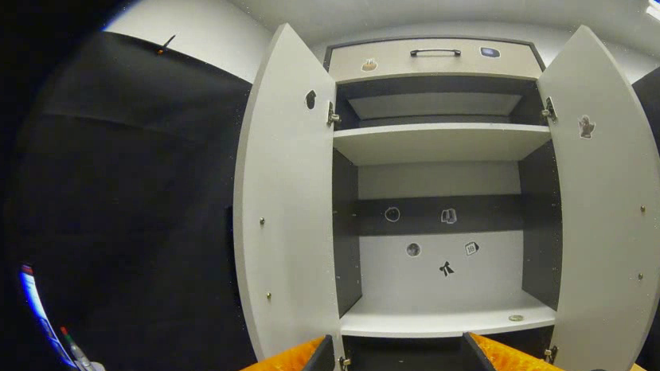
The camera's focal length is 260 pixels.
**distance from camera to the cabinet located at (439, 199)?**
Relative to the camera, the cabinet located at (439, 199) sits at a depth of 66.3 centimetres.

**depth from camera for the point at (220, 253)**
The range from the camera to the point at (220, 253) is 92.0 centimetres.

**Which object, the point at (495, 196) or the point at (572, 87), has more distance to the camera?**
Of the two, the point at (495, 196) and the point at (572, 87), the farther is the point at (495, 196).

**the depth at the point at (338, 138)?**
In this image, the depth of the point at (338, 138) is roughly 53.3 centimetres.

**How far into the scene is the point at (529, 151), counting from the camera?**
The range from the camera to the point at (529, 151) is 48.8 centimetres.

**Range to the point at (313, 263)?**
The point at (313, 263) has a depth from the camera of 38.5 centimetres.

